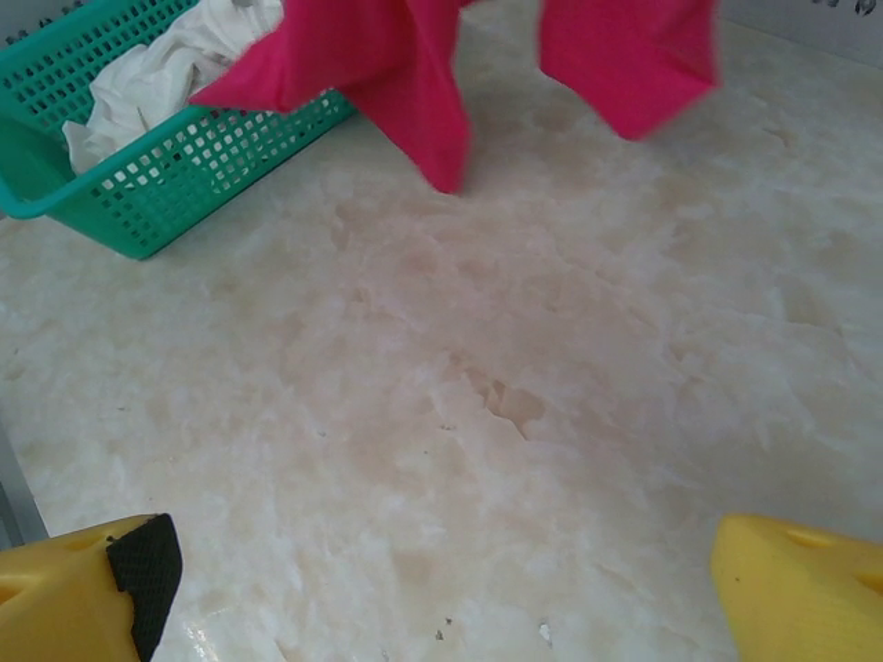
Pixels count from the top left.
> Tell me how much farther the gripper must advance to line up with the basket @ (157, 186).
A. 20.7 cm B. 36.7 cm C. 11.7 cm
B
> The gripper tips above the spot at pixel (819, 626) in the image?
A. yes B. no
A
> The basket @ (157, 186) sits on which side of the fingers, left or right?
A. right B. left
B
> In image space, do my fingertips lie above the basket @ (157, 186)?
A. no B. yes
A
